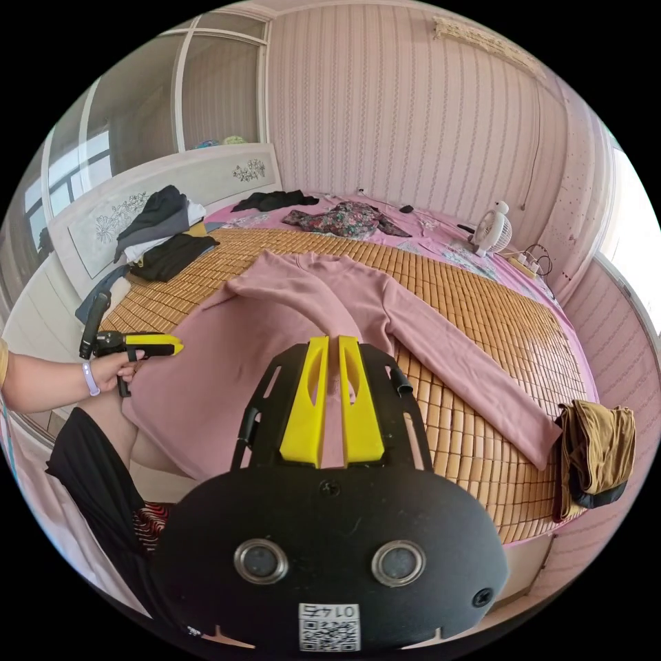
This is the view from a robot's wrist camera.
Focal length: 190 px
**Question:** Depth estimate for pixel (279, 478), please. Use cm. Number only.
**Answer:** 4.6

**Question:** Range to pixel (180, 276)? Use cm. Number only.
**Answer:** 67.2

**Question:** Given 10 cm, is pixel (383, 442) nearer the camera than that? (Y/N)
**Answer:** Y

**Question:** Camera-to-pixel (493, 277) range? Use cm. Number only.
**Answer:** 74.7

